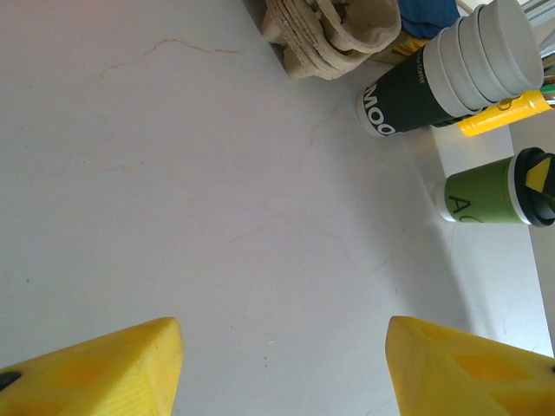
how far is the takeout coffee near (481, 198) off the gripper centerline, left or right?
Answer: 9.3 inches right.
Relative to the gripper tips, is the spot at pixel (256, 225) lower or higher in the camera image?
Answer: Higher.
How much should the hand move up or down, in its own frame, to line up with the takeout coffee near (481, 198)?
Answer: 3.6 inches down.
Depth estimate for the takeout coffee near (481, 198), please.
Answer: Approx. 15.7 inches.
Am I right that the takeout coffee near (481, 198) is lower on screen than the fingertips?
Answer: No.
